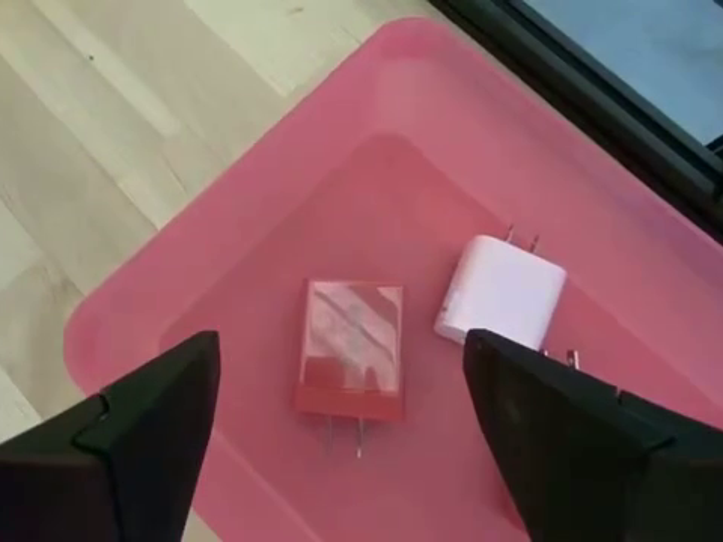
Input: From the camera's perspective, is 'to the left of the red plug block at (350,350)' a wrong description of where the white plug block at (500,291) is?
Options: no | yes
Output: yes
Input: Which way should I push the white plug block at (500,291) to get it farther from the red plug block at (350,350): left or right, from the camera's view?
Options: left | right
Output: right
